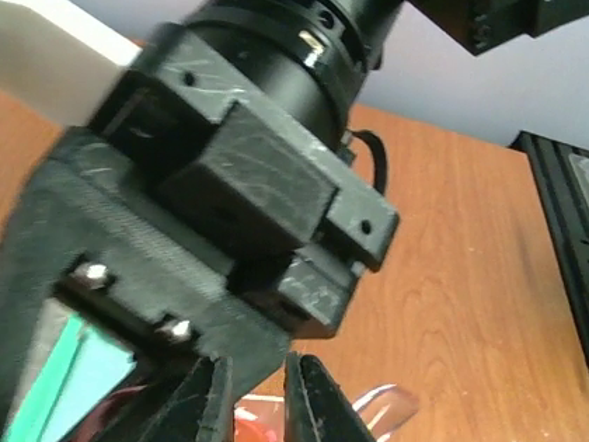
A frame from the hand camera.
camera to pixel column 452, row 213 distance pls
61.4 cm
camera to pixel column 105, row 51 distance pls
11.6 cm
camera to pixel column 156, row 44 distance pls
9.7 cm
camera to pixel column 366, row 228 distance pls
11.5 cm
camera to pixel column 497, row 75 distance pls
73.7 cm
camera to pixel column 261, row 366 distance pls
12.0 cm
